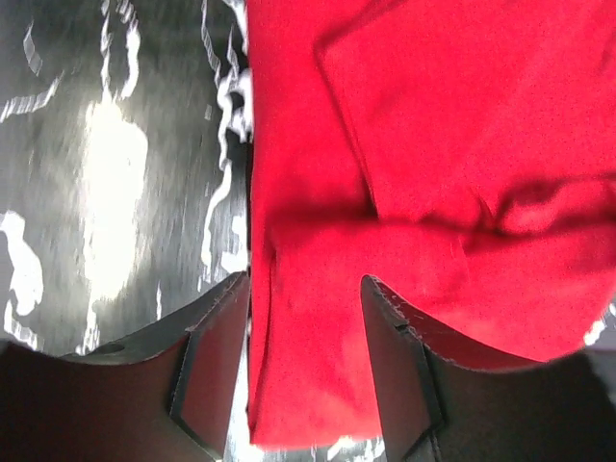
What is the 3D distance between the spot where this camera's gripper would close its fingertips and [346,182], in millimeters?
67

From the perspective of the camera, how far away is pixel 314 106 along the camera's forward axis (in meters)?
0.179

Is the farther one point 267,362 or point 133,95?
point 267,362

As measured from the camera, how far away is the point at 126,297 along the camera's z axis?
0.689 ft

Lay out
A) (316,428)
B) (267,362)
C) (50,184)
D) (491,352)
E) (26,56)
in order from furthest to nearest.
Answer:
(316,428), (267,362), (50,184), (26,56), (491,352)

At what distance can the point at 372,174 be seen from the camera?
0.189m

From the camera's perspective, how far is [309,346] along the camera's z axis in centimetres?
22.6

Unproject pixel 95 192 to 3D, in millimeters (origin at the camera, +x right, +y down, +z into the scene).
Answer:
(-105, -20, 183)

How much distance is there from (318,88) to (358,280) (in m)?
0.098

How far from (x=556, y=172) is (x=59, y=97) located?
10.74 inches

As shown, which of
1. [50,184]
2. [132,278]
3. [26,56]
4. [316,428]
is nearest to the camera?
[26,56]

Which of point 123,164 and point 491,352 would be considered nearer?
point 491,352

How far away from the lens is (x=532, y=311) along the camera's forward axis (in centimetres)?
25.9

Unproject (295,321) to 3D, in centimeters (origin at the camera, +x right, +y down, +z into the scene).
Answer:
(-0.8, 5.1, 21.9)

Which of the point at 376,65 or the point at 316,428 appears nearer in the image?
the point at 376,65

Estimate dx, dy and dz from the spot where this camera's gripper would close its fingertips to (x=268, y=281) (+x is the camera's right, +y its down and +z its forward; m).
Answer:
(-0.021, 0.007, 0.063)

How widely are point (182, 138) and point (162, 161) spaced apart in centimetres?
1.5

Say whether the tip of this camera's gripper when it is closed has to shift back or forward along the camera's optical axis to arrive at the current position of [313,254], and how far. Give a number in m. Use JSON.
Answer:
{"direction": "forward", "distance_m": 0.041}

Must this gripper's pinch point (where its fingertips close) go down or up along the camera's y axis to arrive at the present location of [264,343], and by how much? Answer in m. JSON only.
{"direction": "down", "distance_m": 0.047}

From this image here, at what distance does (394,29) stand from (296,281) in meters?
0.129

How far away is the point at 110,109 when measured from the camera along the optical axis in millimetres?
169

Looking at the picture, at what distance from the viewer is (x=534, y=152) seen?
218 mm

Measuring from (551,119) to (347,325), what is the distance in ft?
0.549

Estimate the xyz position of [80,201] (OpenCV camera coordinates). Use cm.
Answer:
(-11.2, -1.6, 18.3)

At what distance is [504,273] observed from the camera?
0.230m

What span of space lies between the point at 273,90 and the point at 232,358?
0.121 m

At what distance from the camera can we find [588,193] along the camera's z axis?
24.1 cm
